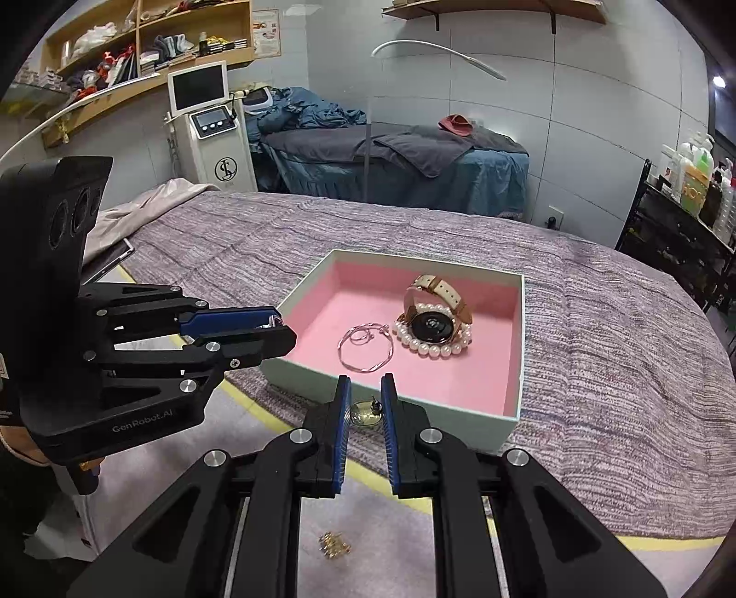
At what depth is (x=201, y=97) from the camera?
1010 millimetres

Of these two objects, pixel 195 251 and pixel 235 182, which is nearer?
pixel 195 251

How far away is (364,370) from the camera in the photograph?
0.231m

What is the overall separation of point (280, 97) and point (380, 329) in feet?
6.550

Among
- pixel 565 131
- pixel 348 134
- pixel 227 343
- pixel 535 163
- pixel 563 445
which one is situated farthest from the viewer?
pixel 348 134

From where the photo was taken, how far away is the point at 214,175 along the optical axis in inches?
46.92

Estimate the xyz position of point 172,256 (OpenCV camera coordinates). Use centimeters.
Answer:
(-34.2, -9.3, 40.3)

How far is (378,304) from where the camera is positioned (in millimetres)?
292

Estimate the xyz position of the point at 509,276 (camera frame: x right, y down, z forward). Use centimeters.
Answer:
(12.7, -3.0, 22.9)

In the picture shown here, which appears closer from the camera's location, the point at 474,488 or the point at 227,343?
the point at 474,488

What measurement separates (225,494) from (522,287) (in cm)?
23.7

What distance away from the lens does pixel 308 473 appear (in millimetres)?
65

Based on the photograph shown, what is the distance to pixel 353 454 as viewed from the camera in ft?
0.573

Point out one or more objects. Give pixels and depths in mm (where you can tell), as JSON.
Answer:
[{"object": "pearl bracelet", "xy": [431, 348]}, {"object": "small gold earring", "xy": [363, 412], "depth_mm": 115}, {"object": "gold trinket", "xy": [335, 544], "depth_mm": 121}, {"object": "thin chain", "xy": [365, 351]}, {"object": "watch", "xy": [429, 323], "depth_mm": 248}, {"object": "box", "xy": [458, 426], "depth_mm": 151}]

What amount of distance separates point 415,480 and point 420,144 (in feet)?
2.974

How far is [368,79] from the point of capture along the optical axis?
150.9cm

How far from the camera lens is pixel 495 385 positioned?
19.9 centimetres

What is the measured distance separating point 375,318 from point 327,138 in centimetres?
123.7
